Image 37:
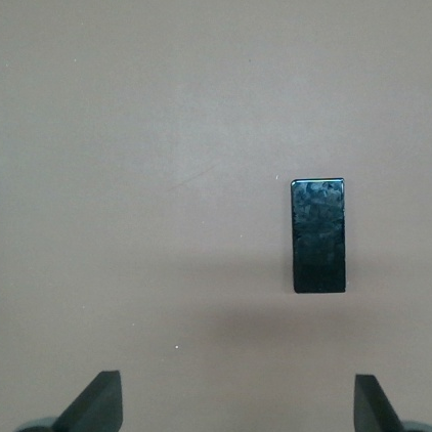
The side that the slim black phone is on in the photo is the right.
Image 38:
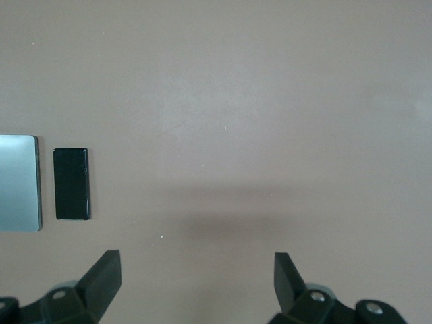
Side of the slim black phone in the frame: left.
